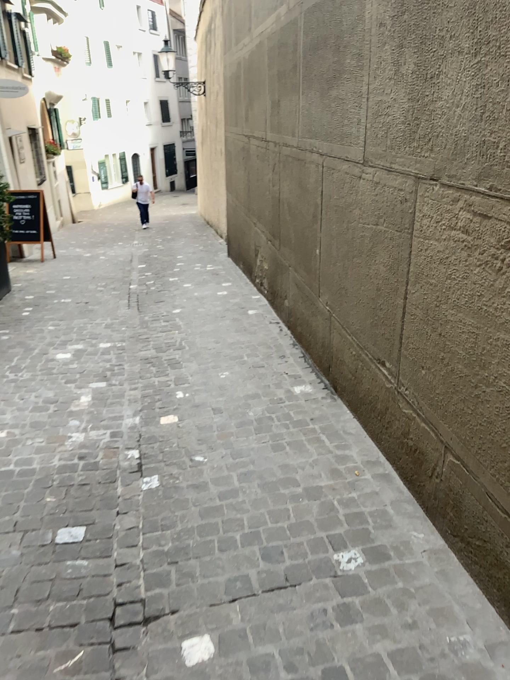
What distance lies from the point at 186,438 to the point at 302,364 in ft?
4.01

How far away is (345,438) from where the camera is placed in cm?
291

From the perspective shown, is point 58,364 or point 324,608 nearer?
point 324,608

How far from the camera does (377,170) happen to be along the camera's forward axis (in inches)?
99.5

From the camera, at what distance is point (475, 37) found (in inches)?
66.5

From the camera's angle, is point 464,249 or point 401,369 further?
point 401,369

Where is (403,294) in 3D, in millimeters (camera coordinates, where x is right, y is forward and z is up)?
(612, 2328, 154)

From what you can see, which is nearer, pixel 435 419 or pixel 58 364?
pixel 435 419

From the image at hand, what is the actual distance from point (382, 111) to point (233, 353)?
2289 millimetres

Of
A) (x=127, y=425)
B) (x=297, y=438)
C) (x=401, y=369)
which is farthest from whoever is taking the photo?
(x=127, y=425)

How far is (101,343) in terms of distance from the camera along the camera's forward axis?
4.66 meters

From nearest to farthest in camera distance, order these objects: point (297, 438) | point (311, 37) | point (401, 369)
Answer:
point (401, 369)
point (297, 438)
point (311, 37)

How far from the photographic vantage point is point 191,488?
2588mm

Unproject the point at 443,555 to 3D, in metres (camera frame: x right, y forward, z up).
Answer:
(0.68, 2.06, -0.80)

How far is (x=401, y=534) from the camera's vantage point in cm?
217

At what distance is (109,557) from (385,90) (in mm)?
2180

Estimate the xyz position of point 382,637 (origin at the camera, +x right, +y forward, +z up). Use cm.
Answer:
(39, 174, -93)

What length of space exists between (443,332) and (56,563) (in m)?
1.67

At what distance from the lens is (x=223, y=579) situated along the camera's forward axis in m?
2.02

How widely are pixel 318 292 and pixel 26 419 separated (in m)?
1.93

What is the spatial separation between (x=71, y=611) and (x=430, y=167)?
198 centimetres

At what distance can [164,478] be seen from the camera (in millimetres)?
2697

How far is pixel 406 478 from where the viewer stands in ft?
8.11
